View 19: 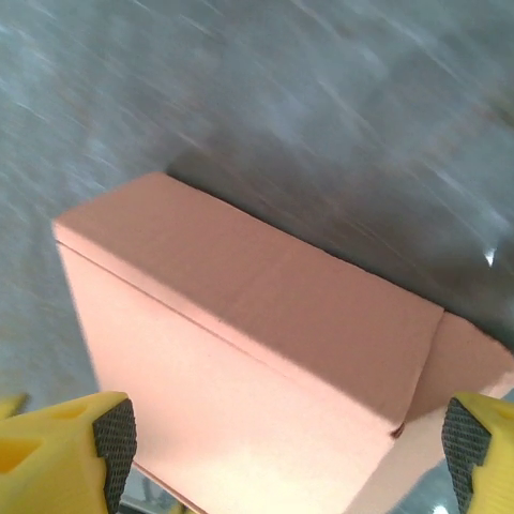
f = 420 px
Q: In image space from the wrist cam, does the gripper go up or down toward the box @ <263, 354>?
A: up
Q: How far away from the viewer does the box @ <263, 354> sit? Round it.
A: approximately 0.10 m
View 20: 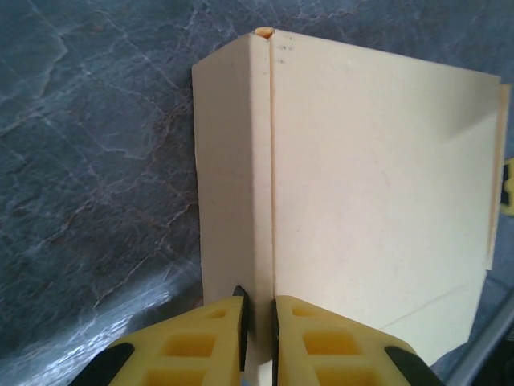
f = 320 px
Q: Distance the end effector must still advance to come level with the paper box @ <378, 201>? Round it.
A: approximately 0.03 m
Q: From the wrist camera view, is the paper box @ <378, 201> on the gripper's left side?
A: no
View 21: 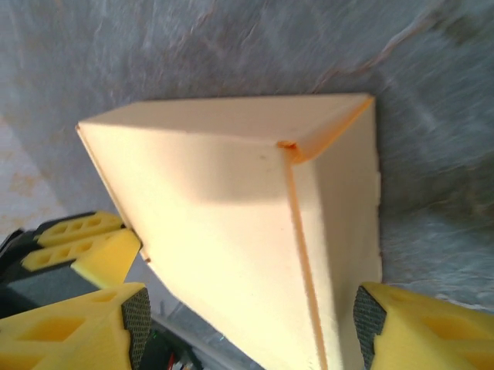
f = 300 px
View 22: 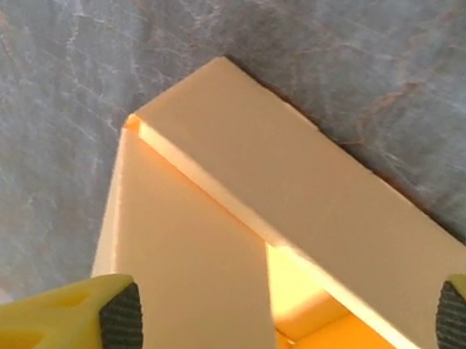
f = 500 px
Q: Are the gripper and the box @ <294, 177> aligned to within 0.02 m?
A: yes
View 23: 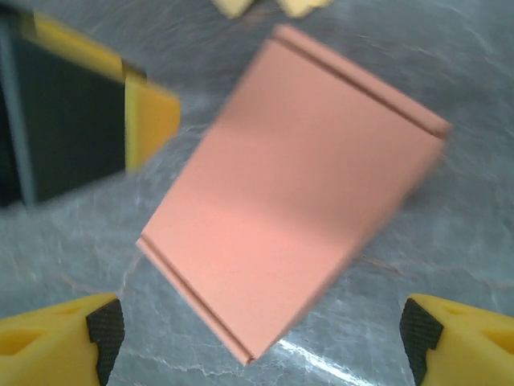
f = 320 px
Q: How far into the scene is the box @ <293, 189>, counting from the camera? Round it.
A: approximately 0.16 m
